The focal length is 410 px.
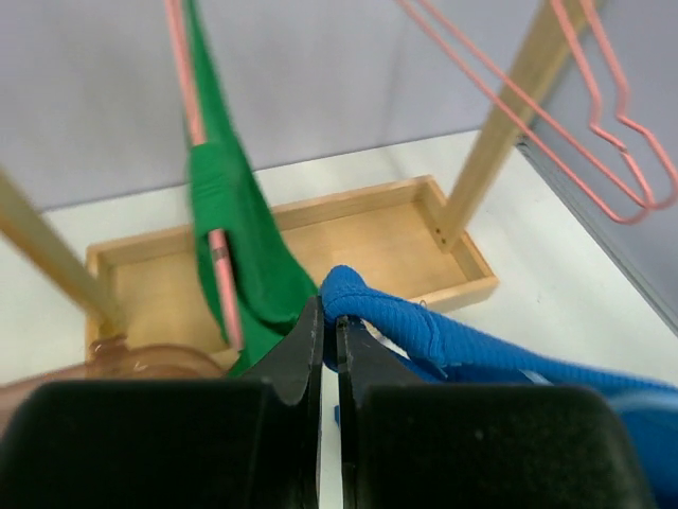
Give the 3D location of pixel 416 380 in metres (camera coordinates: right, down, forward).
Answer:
(0.015, 0.023, 0.079)

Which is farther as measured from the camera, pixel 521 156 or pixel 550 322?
pixel 521 156

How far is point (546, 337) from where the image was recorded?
626 millimetres

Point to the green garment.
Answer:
[238, 233]

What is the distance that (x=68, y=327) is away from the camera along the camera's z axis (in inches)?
22.96

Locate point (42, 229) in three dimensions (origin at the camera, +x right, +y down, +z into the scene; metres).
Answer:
(-0.289, -0.028, 0.397)

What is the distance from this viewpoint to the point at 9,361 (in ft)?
1.804

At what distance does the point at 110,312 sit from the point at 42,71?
12.72 inches

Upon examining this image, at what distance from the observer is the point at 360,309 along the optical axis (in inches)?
5.12

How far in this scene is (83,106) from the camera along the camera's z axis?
0.581 meters

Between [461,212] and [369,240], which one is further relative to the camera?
[369,240]

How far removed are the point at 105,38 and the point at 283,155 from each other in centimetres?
33.6

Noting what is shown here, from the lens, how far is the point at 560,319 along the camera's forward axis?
2.118 feet

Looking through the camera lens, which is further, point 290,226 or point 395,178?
point 395,178

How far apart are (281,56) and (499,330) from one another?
1.742 feet

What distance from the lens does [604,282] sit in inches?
27.36

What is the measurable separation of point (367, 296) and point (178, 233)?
56.3 centimetres

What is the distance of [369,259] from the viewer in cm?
68.1
